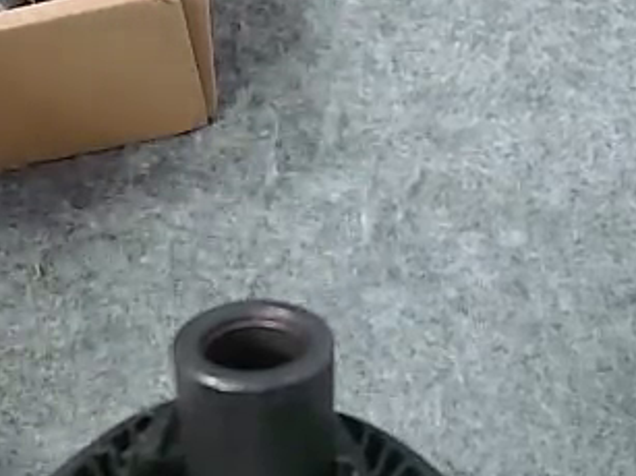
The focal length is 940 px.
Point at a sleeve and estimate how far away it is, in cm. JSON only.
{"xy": [255, 392], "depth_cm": 10.8}
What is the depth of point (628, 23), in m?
0.306
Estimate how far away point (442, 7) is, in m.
0.315
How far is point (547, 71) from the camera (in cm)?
30.1
